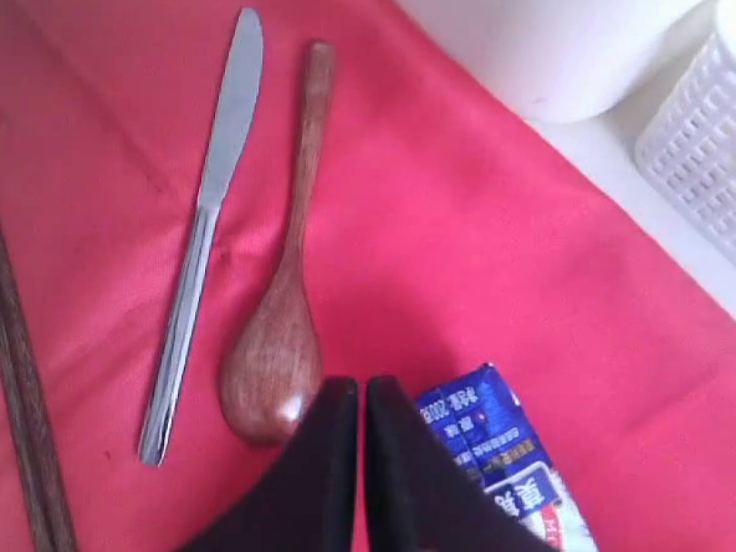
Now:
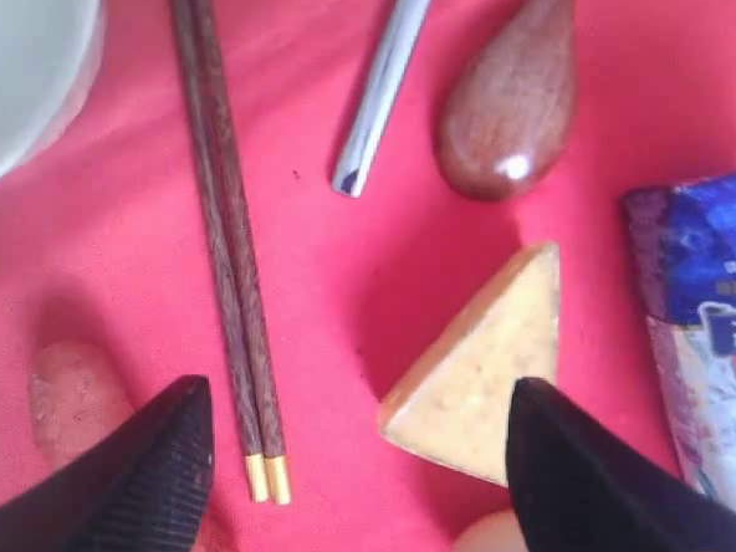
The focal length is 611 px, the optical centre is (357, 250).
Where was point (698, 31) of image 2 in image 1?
[400, 284]
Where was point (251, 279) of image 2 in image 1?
out of view
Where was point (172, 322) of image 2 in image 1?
out of view
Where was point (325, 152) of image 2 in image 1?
[129, 431]
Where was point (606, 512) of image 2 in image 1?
on the gripper
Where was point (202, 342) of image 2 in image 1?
out of view
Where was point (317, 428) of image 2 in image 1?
out of view
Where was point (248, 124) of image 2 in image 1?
[61, 421]
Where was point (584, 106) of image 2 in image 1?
[331, 353]
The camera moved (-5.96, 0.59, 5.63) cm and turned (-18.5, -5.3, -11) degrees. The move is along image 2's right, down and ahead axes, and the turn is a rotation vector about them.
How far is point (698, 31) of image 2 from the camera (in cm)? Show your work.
In image 1: (400, 284)
Lens distortion: small
Without the rotation = (400, 284) rotated by (18.5, 5.3, 11) degrees = (472, 97)
Parallax in x = 472 - 698 = -226 px
Pixels from centre = 472 - 357 = 115 px
Depth = (focal length · move right - pixels from centre · move ahead) / parallax = (611 · (-5.96) - 115 · 5.63) / (-226) = (-3641.56 - 647.45) / (-226) = -4289.01 / (-226) = 19.0 cm
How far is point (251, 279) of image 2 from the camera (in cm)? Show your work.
In image 1: out of view, so can't triangulate
Depth by eye ≈ 19.7 cm
